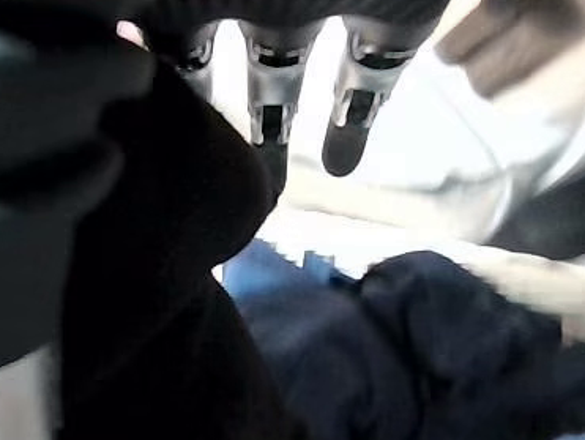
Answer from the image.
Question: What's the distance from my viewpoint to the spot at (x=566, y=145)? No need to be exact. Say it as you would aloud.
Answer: twenty-five centimetres

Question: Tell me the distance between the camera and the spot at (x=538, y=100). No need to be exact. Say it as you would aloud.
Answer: twenty-four centimetres

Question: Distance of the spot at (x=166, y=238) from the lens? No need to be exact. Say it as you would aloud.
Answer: eight centimetres

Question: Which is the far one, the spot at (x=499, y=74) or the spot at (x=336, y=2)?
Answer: the spot at (x=499, y=74)

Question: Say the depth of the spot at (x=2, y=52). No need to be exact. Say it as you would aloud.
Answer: four centimetres

